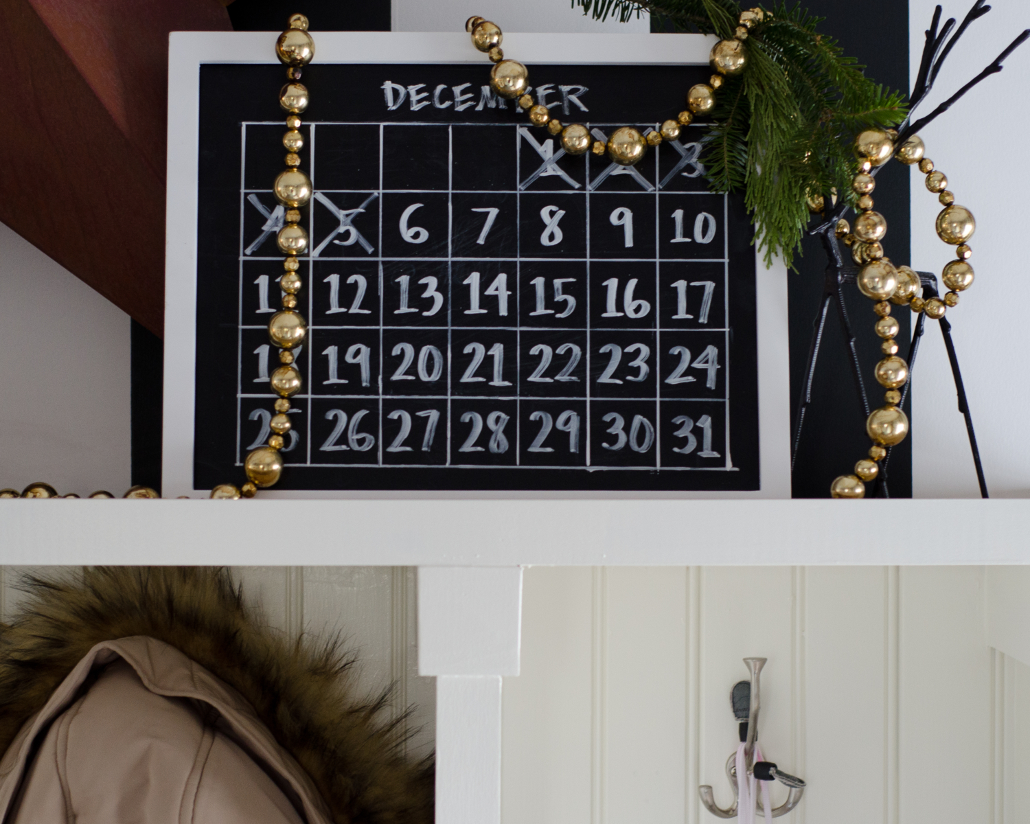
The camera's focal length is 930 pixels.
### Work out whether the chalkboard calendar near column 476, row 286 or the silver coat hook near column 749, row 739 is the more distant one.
The silver coat hook is further away.

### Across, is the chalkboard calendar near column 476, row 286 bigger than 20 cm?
yes

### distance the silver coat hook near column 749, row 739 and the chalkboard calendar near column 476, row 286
That's roughly 46.0 cm.

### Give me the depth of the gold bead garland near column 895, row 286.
66.7 cm.

